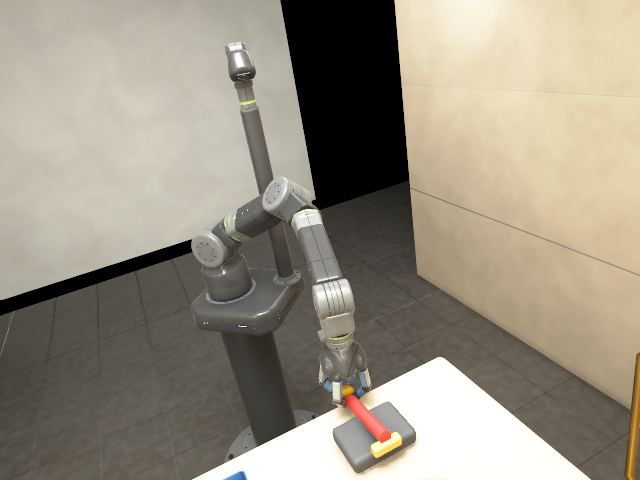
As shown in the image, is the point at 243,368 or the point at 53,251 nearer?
the point at 243,368

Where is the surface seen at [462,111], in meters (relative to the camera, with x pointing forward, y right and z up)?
(2.102, 0.661, 0.596)

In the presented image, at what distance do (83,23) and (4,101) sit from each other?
794 millimetres

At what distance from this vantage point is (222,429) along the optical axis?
204.4cm

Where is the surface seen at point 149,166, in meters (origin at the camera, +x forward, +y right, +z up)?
(3.795, -1.429, 0.616)

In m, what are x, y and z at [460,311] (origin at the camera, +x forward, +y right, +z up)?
(2.536, 0.787, -0.400)

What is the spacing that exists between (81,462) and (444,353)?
5.726 feet

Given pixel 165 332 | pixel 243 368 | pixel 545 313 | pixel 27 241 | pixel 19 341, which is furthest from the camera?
pixel 27 241

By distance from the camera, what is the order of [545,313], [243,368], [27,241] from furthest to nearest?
[27,241] > [545,313] > [243,368]

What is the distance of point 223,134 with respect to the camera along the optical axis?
397.0 centimetres

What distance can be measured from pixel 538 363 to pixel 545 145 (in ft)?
3.297

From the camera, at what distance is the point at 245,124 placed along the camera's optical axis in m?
1.231

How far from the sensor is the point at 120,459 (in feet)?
6.514

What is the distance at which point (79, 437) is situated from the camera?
2.144 meters

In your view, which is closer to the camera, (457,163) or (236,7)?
(457,163)

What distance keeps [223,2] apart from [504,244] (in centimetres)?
294.2

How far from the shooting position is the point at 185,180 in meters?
3.959

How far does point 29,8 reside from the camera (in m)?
3.129

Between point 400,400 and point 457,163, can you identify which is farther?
point 457,163

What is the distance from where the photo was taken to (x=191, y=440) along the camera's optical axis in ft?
6.615

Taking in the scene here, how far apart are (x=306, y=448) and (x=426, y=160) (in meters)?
1.884

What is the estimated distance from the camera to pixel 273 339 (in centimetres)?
155.6

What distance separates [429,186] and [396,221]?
4.093 feet
